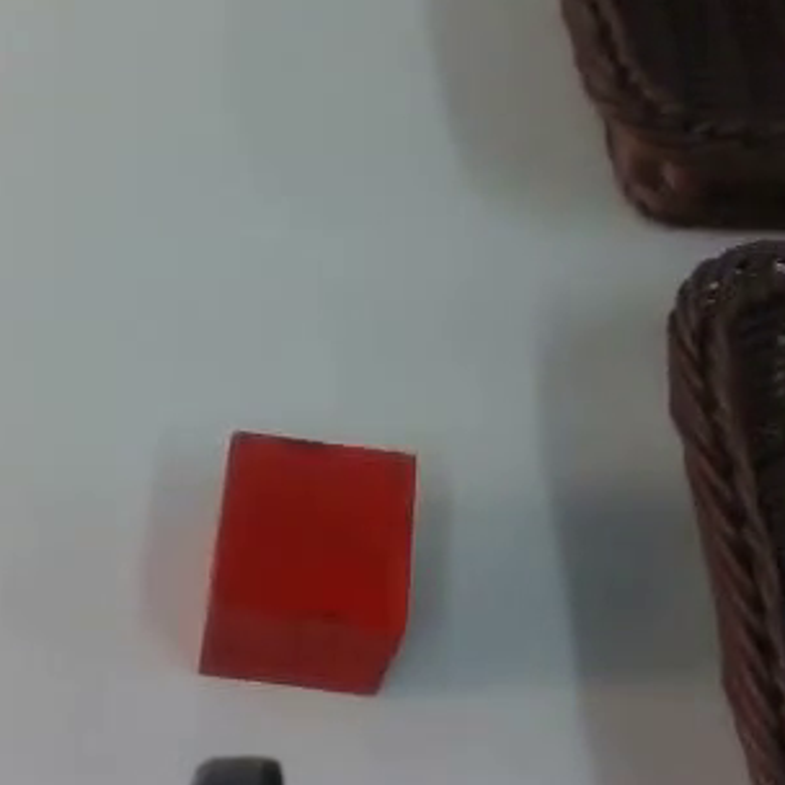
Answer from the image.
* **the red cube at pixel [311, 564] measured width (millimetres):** 49
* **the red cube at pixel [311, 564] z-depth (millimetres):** 390
